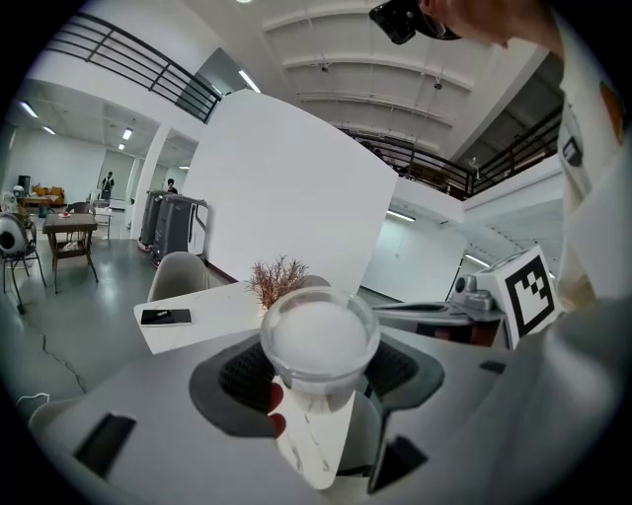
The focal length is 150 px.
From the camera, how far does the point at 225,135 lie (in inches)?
81.27

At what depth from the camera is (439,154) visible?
399.0 cm

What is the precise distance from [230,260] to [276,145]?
1.79 m

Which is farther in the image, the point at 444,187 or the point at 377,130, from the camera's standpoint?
the point at 377,130

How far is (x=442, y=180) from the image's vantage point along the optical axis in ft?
8.70

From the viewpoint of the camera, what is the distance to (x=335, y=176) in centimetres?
156.7

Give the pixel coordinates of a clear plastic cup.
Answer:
(318, 341)

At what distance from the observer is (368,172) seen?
1464 mm

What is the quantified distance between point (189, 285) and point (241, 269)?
1.31 meters

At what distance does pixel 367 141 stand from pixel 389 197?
3.25 m

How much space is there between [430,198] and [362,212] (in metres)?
2.10

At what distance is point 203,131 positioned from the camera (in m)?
2.29

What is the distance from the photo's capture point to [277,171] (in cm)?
177.1

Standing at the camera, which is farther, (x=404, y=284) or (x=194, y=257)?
(x=404, y=284)

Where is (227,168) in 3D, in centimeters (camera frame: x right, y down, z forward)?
(-147.5, -137.2, 203.3)

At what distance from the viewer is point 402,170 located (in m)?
3.09

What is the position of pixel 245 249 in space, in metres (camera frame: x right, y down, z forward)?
(-1.008, -0.039, 1.953)
